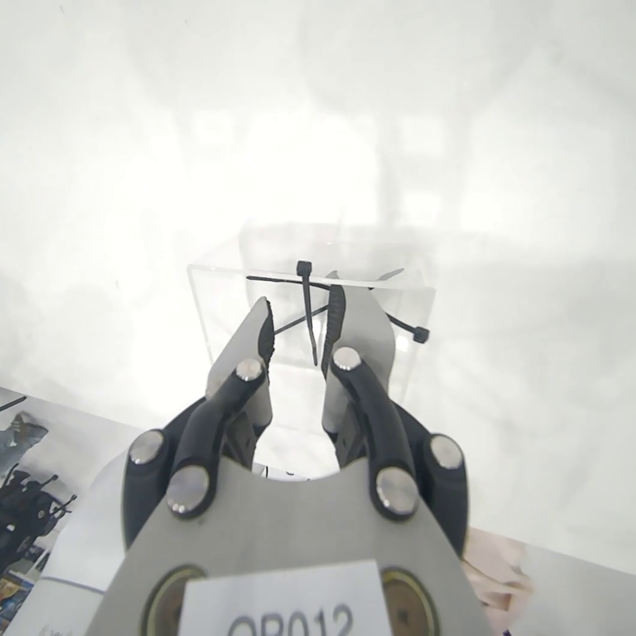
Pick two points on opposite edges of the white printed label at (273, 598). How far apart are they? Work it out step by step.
Actual span ≈ 3.5 cm
Opposite edges: (183, 598), (383, 598)
Span in pixels = 383 − 183 = 200 px
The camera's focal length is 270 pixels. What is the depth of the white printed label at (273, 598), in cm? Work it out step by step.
Distance = focal length × actual span / span in pixels = 270 × 3.5 / 200 = 4.7 cm
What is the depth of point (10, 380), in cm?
28.0
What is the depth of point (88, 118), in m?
0.12
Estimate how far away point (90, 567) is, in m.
0.35
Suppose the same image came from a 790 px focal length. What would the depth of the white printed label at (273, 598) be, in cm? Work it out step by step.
Distance = focal length × actual span / span in pixels = 790 × 3.5 / 200 = 13.8 cm
